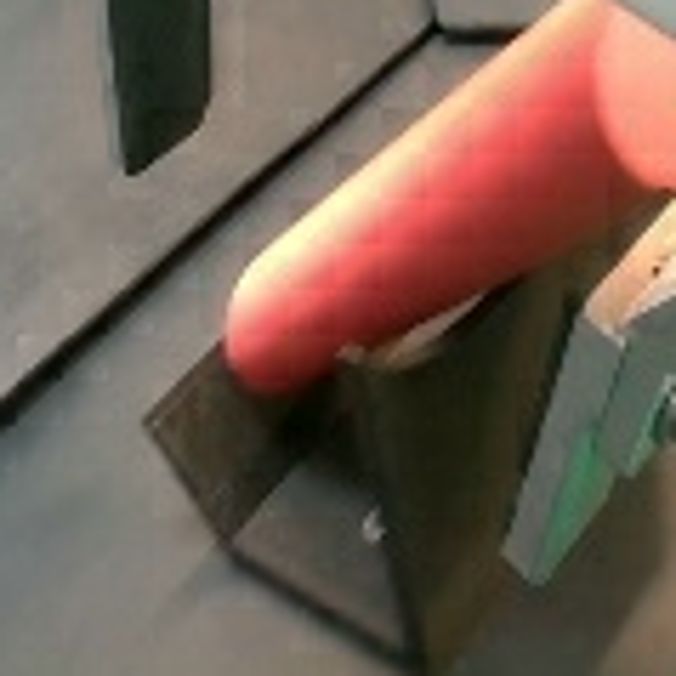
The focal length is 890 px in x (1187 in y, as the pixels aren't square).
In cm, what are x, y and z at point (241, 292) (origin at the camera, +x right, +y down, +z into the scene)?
(-3.0, -1.0, 27.9)

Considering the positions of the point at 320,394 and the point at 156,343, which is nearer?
the point at 320,394

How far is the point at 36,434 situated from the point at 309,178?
6.60 inches

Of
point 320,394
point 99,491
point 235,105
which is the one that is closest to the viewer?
point 320,394

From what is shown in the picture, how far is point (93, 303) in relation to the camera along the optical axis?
399 millimetres

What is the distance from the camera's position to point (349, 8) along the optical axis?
51.8 cm

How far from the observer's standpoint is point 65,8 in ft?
1.484

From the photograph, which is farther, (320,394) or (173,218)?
(173,218)

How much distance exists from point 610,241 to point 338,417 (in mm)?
95

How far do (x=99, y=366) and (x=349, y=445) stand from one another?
0.479 feet

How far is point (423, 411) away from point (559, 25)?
0.218 ft

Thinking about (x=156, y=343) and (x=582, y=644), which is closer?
(x=582, y=644)

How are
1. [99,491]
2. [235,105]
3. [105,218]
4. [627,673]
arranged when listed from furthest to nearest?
1. [235,105]
2. [105,218]
3. [99,491]
4. [627,673]

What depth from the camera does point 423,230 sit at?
0.671 ft

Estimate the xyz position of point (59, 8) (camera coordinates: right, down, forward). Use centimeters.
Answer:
(-13.9, -12.3, 45.1)

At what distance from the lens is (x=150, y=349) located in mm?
382

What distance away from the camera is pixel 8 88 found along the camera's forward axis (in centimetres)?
42.4

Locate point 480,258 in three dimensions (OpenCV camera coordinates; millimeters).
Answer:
(31, -12, 200)

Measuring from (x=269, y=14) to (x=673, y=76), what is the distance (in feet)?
1.143

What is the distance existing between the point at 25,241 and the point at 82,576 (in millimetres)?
153

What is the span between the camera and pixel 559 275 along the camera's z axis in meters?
0.237

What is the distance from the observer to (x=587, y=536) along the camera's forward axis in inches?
9.59

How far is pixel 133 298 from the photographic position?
16.46 inches
